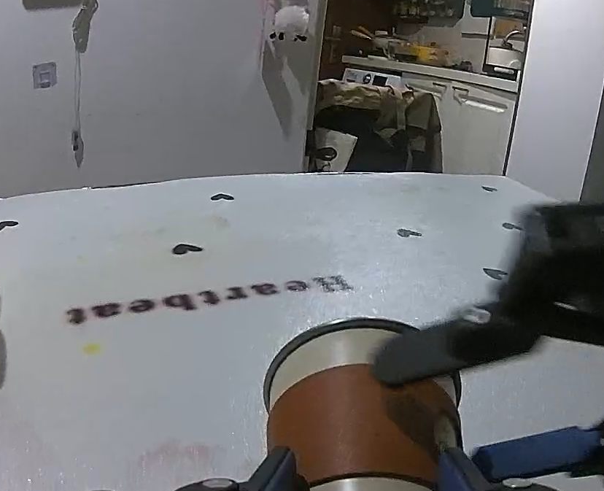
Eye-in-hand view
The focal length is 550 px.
The point at (x=419, y=112) appears at a camera distance of 5 ft.
The camera sees the point at (x=279, y=163) at a depth of 5 ft.
The point at (x=291, y=128) is farther from the camera than the point at (x=265, y=308) by 3 ft.
As far as I can tell, the point at (x=355, y=111) is 5 ft from the camera.
The distance from the point at (x=279, y=163) to the point at (x=355, y=111) is 1 ft.
Of the point at (x=593, y=24) and the point at (x=510, y=53), the one farther from the camera is the point at (x=510, y=53).
